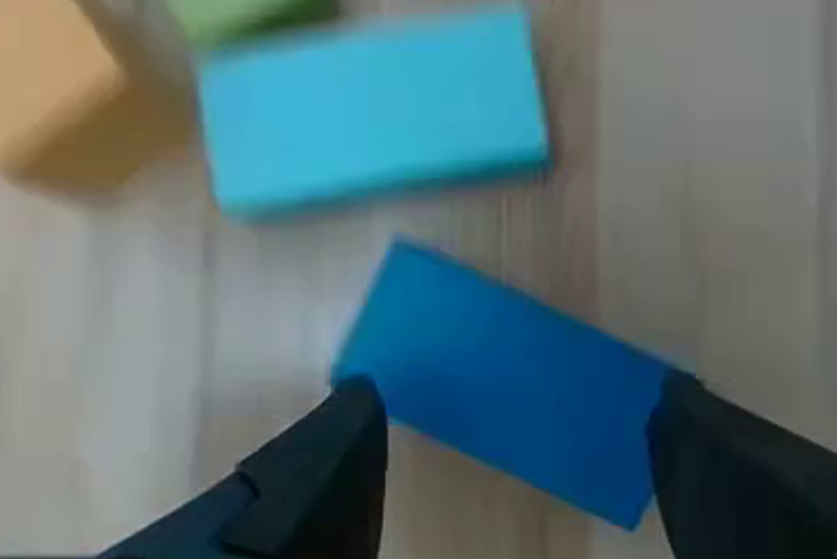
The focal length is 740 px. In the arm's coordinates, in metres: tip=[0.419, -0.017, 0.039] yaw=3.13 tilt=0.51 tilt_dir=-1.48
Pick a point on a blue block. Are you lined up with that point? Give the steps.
Blue block: pixel (523, 389)
Spot straight below the gripper: (512, 413)
Offset right in the image ≈ 0.002 m
Offset up in the image ≈ 0.004 m
Image right, in the arm's axes = (cos(yaw), sin(yaw)) = (cos(3.13), sin(3.13)) = (-1.000, 0.012)
Image up, in the arm's axes = (-sin(yaw), cos(yaw)) = (-0.012, -1.000)
Move = offset right × image right + offset up × image up = 0.002 × (-1.000, 0.012) + 0.004 × (-0.012, -1.000) = (-0.002, -0.004) m
New position = tip + move = (0.419, -0.017) + (-0.002, -0.004) = (0.417, -0.021) m
Length of the move = √((-0.002)² + (-0.004)²) = 0.004 m
Lined up (within 0.02 m)? 0.004 < 0.02, so yes
